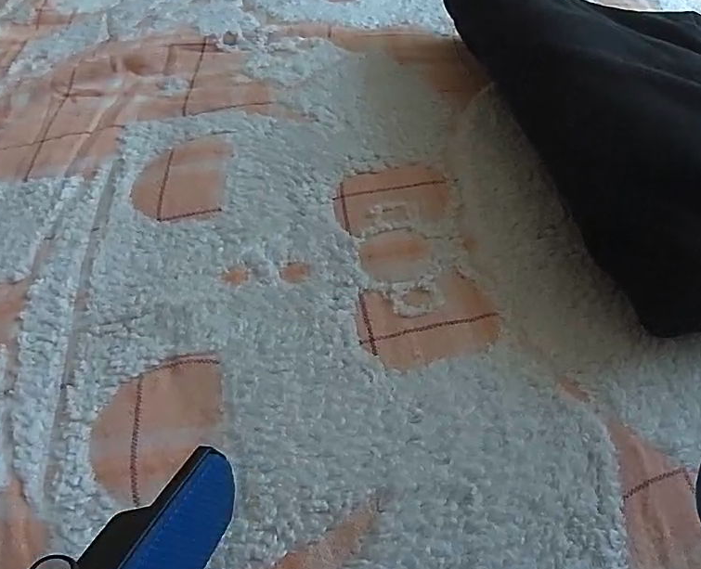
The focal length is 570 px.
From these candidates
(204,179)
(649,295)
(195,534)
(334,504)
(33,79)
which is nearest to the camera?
(195,534)

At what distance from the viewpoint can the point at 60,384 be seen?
17.4 centimetres

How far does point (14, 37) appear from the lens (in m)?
0.371

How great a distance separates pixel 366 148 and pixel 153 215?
0.099 m

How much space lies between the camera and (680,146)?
170 mm

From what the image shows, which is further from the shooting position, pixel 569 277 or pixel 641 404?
pixel 569 277

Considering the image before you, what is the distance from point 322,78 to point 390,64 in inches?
1.66

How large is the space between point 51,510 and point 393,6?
14.74 inches

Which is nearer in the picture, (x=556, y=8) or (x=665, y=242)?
(x=665, y=242)

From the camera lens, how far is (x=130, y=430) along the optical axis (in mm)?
163

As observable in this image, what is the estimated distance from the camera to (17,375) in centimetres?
17.6

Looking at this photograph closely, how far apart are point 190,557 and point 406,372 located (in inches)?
3.85

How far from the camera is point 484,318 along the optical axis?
0.622 feet

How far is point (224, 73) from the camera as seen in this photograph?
0.305m

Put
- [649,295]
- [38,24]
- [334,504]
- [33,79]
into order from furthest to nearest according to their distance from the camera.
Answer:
[38,24] > [33,79] > [649,295] > [334,504]

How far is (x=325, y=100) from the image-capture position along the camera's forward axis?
284 mm

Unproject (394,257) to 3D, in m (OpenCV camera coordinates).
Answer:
(0.016, -0.010, 0.210)

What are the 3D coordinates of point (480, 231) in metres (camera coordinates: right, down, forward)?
(0.050, -0.021, 0.219)

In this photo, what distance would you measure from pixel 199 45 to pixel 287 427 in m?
0.265

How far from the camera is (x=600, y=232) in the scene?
7.47 inches

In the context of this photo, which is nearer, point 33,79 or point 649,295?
point 649,295

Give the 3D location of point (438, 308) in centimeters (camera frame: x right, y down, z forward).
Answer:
(3.0, 0.8, 19.3)

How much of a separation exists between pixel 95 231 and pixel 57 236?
0.019 m
